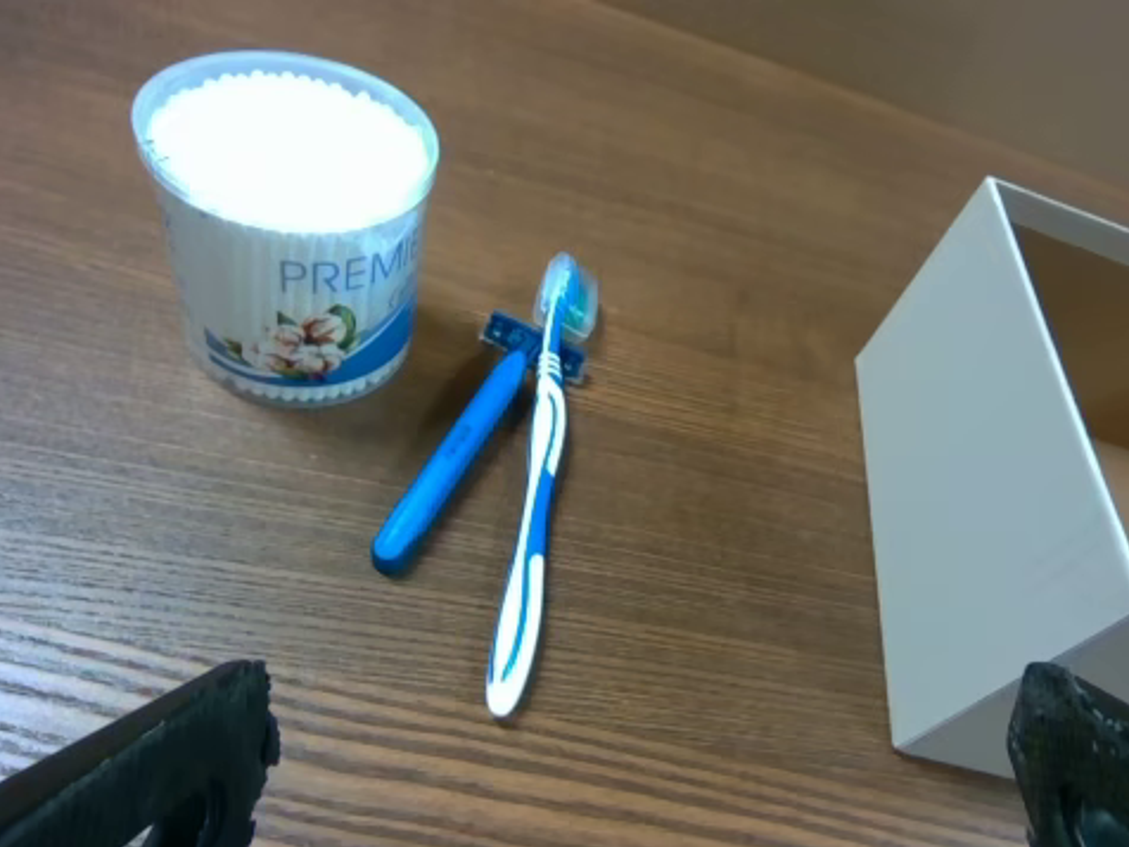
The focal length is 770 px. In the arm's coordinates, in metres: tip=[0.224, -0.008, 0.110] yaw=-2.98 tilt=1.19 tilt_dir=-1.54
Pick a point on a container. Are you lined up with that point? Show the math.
Container: at (283, 288)
Spot straight below the gripper: below the image
Offset right in the image ≈ -0.084 m
Offset up in the image ≈ 0.134 m
Image right, in the arm's axes = (cos(yaw), sin(yaw)) = (cos(-2.98), sin(-2.98)) = (-0.987, -0.161)
Image up, in the arm's axes = (-sin(yaw), cos(yaw)) = (0.161, -0.987)
Move = offset right × image right + offset up × image up = -0.084 × (-0.987, -0.161) + 0.134 × (0.161, -0.987) = (0.104, -0.119) m
Goal = tip + move = (0.224, -0.008) + (0.104, -0.119) = (0.328, -0.127) m
Distance to move = √(0.104² + (-0.119)²) = 0.158 m
Lined up (within 0.02 m)? 0.158 ≥ 0.02, so no
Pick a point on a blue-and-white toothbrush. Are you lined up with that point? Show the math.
Blue-and-white toothbrush: at (568, 293)
Spot straight below the gripper: below the image
Offset right in the image ≈ 0.001 m
Offset up in the image ≈ 0.205 m
Image right, in the arm's axes = (cos(yaw), sin(yaw)) = (cos(-2.98), sin(-2.98)) = (-0.987, -0.161)
Image up, in the arm's axes = (-sin(yaw), cos(yaw)) = (0.161, -0.987)
Move = offset right × image right + offset up × image up = 0.001 × (-0.987, -0.161) + 0.205 × (0.161, -0.987) = (0.032, -0.202) m
Goal = tip + move = (0.224, -0.008) + (0.032, -0.202) = (0.256, -0.210) m
Distance to move = √(0.032² + (-0.202)²) = 0.205 m
Lined up (within 0.02 m)? 0.205 ≥ 0.02, so no
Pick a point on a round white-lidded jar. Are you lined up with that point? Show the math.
Round white-lidded jar: at (290, 150)
Spot straight below the gripper: below the image
Offset right in the image ≈ -0.091 m
Offset up in the image ≈ 0.167 m
Image right, in the arm's axes = (cos(yaw), sin(yaw)) = (cos(-2.98), sin(-2.98)) = (-0.987, -0.161)
Image up, in the arm's axes = (-sin(yaw), cos(yaw)) = (0.161, -0.987)
Move = offset right × image right + offset up × image up = -0.091 × (-0.987, -0.161) + 0.167 × (0.161, -0.987) = (0.117, -0.150) m
Goal = tip + move = (0.224, -0.008) + (0.117, -0.150) = (0.341, -0.158) m
Distance to move = √(0.117² + (-0.150)²) = 0.190 m
Lined up (within 0.02 m)? 0.190 ≥ 0.02, so no
